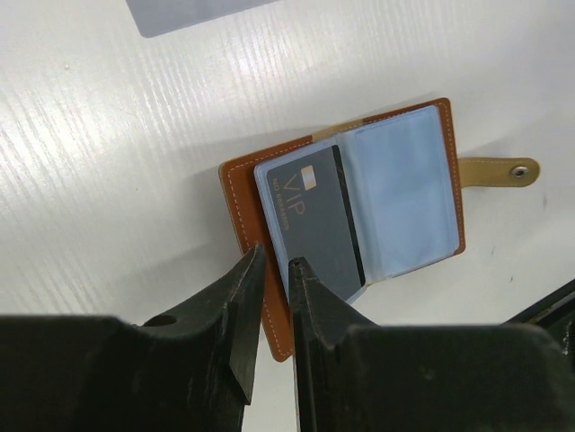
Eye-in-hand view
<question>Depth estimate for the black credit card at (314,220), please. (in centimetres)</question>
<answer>18.3 centimetres</answer>
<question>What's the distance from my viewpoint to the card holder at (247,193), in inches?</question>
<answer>6.5 inches</answer>
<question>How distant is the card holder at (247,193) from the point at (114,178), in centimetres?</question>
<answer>6.4 centimetres</answer>
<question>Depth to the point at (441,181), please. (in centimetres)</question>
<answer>22.3 centimetres</answer>
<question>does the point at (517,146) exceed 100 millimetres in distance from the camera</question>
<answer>yep</answer>
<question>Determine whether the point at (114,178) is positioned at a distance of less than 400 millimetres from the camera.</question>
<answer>yep</answer>
